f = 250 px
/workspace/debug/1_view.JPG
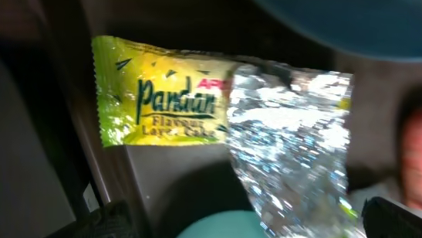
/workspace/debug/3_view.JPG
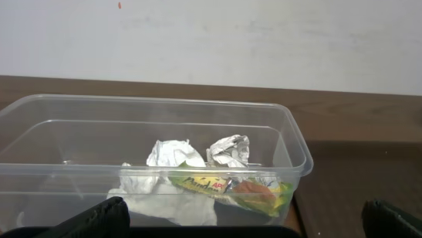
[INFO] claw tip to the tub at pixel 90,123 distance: 0.30 meters
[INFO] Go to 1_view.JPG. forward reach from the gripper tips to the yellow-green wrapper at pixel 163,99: 0.05 meters
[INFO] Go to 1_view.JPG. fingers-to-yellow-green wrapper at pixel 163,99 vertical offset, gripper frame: 0.03 meters up
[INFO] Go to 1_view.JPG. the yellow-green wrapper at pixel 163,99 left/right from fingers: 0.04 meters left
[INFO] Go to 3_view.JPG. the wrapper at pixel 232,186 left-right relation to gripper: left
